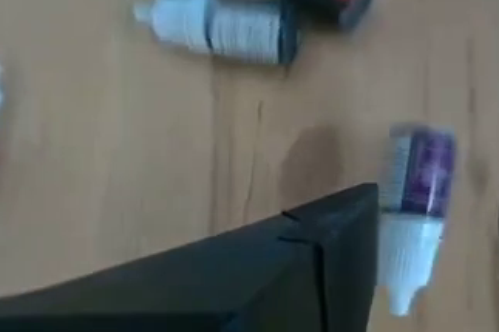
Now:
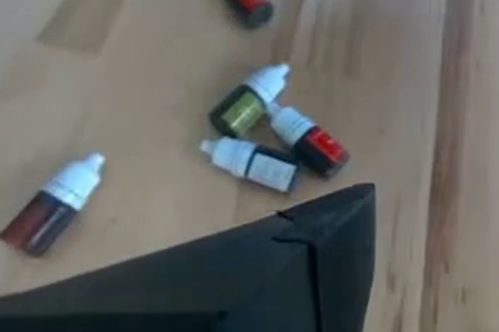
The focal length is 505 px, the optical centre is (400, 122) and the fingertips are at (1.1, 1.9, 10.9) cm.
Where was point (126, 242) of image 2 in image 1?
[63, 175]
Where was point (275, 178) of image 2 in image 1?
[254, 45]
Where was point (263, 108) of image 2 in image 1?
out of view
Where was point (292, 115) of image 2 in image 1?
out of view
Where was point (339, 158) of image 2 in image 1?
out of view
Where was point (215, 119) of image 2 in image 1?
out of view
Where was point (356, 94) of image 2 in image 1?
out of view
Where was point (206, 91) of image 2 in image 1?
out of view
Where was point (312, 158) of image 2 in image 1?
out of view
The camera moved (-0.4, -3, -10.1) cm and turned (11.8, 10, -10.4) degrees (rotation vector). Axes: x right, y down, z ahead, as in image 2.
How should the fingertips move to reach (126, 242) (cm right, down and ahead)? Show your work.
Match in image 1: (63, 175)
Lens distortion: small
With the camera's turn undone = (63, 175) rotated by (-11.8, -10, 10.4) degrees = (-114, 216)
Shift in x = -114 − 126 = -240 px
Pixels from centre = -114 − 400 = -514 px
Depth = (focal length × move right − pixels from centre × move ahead) / shift = (505 × (-0.4) − (-514) × (-10.1)) / (-240) = (-202 − 5191.4) / (-240) = -5393.4 / (-240) = 22.5 cm
Right of the camera = (x − centre x) × depth / focal length = (126 − 400) × 22.5 / 505 = -12.2 cm
Down from the camera = (y − centre y) × depth / focal length = (242 − 122) × 22.5 / 505 = 5.3 cm
Offset = (right, down, depth) − fingertips = (-12.2, 5.3, 22.5) − (1.1, 1.9, 10.9) = (-13.3, 3.4, 11.6) cm
Between the fingers? no
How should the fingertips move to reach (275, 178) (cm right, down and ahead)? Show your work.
Match in image 1: (254, 45)
Lens distortion: small
With the camera's turn undone = (254, 45) rotated by (-11.8, -10, 10.4) degrees = (164, 113)
Shift in x = 164 − 275 = -111 px
Pixels from centre = 164 − 400 = -236 px
Depth = (focal length × move right − pixels from centre × move ahead) / shift = (505 × (-0.4) − (-236) × (-10.1)) / (-111) = (-202 − 2383.6) / (-111) = -2585.6 / (-111) = 23.3 cm
Right of the camera = (x − centre x) × depth / focal length = (275 − 400) × 23.3 / 505 = -5.8 cm
Down from the camera = (y − centre y) × depth / focal length = (178 − 122) × 23.3 / 505 = 2.6 cm
Offset = (right, down, depth) − fingertips = (-5.8, 2.6, 23.3) − (1.1, 1.9, 10.9) = (-6.9, 0.7, 12.4) cm
Between the fingers? no
